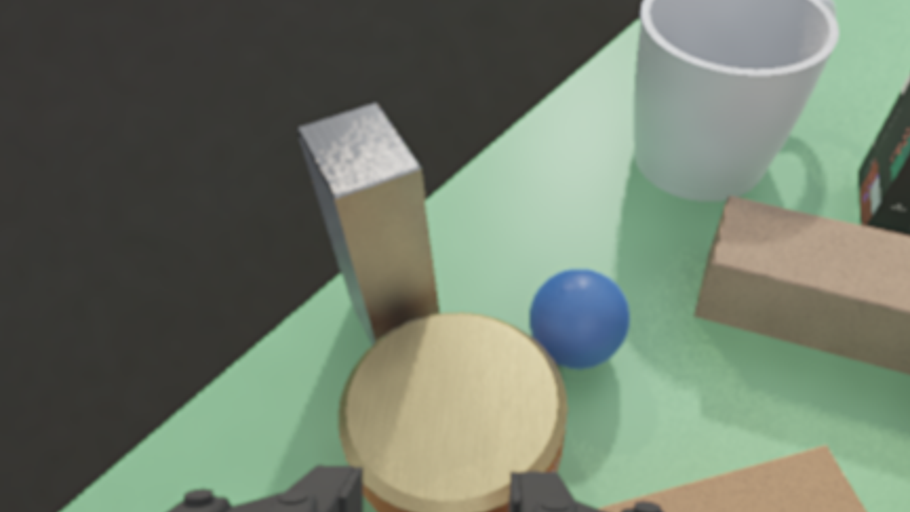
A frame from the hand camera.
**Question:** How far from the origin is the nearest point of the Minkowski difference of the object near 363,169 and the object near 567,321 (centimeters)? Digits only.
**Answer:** 3.8

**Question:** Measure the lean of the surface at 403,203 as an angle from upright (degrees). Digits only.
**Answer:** 0

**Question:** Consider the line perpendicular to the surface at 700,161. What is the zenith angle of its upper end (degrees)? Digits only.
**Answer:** 83

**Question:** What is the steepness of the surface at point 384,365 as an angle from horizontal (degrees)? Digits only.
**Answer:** 0

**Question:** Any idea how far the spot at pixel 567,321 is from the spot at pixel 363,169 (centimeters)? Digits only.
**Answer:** 9.8

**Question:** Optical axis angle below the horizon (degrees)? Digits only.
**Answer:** 48

